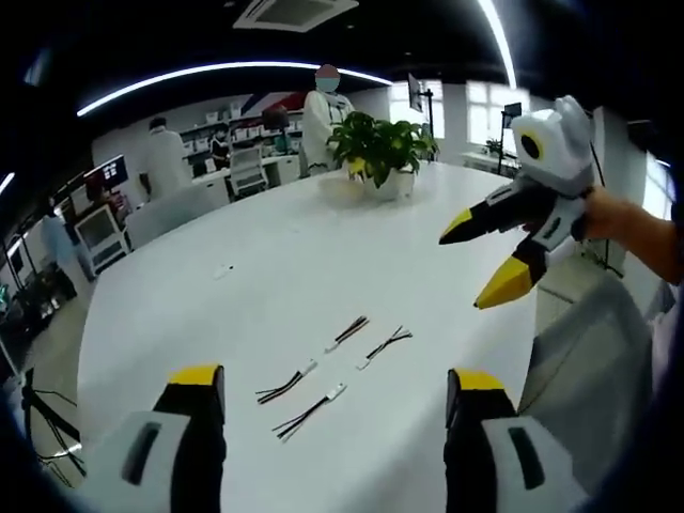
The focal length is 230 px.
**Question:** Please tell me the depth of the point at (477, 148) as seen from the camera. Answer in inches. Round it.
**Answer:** 160 inches.

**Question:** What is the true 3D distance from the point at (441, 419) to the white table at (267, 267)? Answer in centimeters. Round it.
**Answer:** 44 centimeters.

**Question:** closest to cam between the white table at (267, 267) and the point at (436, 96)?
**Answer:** The white table at (267, 267).

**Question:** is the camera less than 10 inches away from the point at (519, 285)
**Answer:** Yes.

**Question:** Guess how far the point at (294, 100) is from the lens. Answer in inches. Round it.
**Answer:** 186 inches.

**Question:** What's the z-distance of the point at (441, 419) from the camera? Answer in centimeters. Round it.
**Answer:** 19 centimeters.

